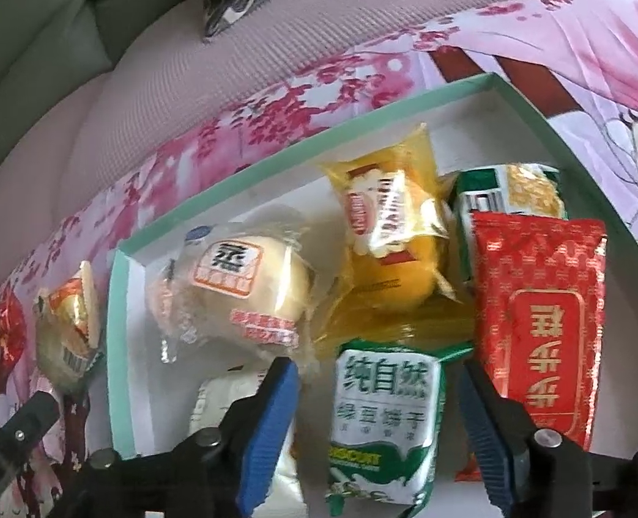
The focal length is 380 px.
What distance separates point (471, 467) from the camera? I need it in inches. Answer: ~5.0 inches.
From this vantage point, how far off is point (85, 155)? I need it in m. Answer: ~0.450 meters.
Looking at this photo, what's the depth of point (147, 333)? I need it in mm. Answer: ~247 millimeters.
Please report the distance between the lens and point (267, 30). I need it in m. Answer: ~0.371 meters.
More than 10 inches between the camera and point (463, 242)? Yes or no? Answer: No.
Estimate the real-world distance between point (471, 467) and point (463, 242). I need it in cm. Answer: ~9.9 centimeters.
